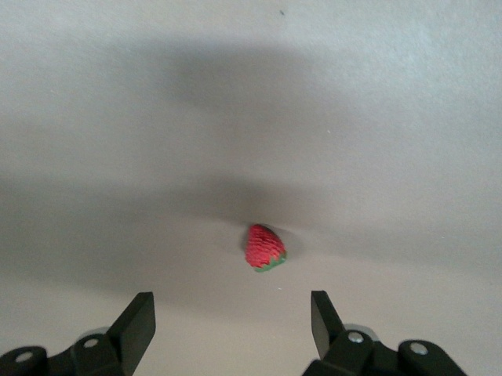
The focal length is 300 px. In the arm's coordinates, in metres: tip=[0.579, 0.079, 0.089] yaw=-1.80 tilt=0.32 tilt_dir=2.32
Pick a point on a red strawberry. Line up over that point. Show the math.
Red strawberry: pixel (265, 251)
Where the gripper would land: (259, 219)
Offset right in the image ≈ 0.008 m
Offset up in the image ≈ -0.017 m
Image right, in the arm's axes = (cos(yaw), sin(yaw)) = (cos(-1.80), sin(-1.80)) = (-0.227, -0.974)
Image up, in the arm's axes = (-sin(yaw), cos(yaw)) = (0.974, -0.227)
Move = offset right * image right + offset up * image up = 0.008 * (-0.227, -0.974) + (-0.017) * (0.974, -0.227) = (-0.018, -0.004) m
New position = tip + move = (0.579, 0.079) + (-0.018, -0.004) = (0.561, 0.075) m
Distance to move = sqrt((-0.018)^2 + (-0.004)^2) = 0.018 m
Lined up before the move (within 0.02 m)? 0.018 < 0.02, so yes
